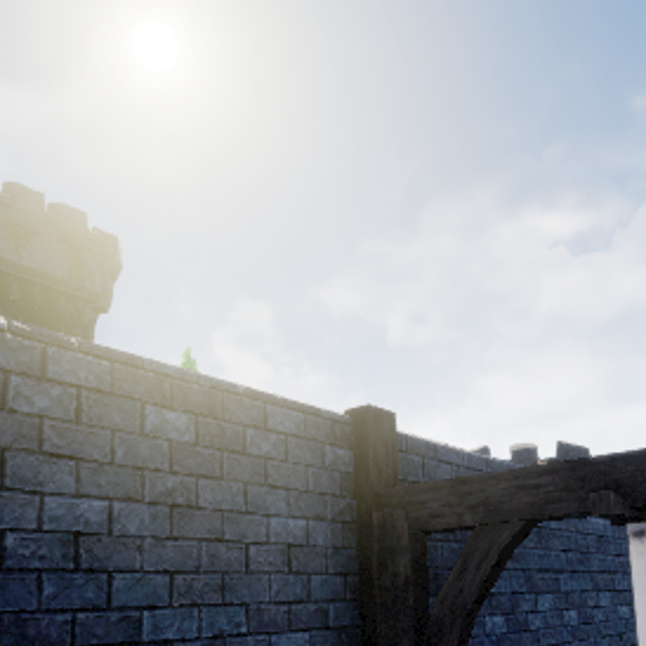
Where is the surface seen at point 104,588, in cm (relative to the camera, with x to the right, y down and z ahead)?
(-110, 136, 375)

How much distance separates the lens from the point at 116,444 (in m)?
4.07

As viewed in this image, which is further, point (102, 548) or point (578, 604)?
point (578, 604)

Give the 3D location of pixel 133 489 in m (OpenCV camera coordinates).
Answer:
(-1.01, 0.91, 4.06)

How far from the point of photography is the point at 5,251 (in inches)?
1414

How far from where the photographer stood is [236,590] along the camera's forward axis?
4.38 metres

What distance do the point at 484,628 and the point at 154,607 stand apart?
3.78m

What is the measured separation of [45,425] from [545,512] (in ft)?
9.52

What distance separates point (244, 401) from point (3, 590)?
1.91 metres

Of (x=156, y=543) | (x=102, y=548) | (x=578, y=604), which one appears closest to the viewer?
(x=102, y=548)

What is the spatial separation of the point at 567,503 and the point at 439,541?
2.10 metres

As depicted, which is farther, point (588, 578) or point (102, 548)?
point (588, 578)

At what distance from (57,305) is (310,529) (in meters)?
35.0

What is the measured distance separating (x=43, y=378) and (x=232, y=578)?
1562 millimetres

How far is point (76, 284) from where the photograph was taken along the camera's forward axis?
38089mm

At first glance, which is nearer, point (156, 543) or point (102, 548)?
point (102, 548)

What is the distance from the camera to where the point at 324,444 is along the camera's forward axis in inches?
212

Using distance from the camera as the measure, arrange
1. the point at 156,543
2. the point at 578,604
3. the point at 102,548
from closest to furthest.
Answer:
the point at 102,548 < the point at 156,543 < the point at 578,604

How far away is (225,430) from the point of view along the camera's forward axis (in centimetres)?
469

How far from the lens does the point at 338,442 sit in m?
5.51

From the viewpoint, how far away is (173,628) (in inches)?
156

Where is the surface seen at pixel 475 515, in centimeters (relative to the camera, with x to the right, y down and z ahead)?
(102, 129, 481)

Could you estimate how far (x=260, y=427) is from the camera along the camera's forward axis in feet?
16.2
